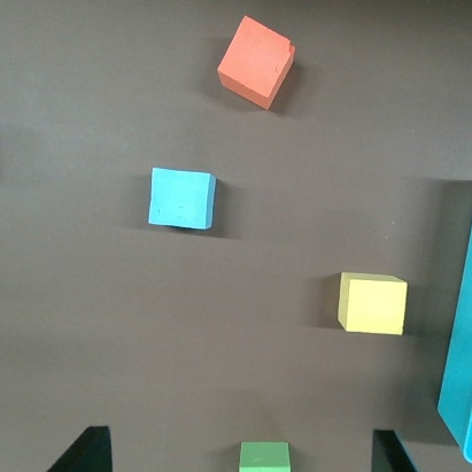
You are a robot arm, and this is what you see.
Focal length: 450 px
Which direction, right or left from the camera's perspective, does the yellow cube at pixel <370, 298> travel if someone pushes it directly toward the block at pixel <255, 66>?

Left

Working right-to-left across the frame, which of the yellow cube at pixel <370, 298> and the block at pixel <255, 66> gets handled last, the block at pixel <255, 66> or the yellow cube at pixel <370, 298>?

The block

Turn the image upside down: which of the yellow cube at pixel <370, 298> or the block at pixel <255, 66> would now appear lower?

The block

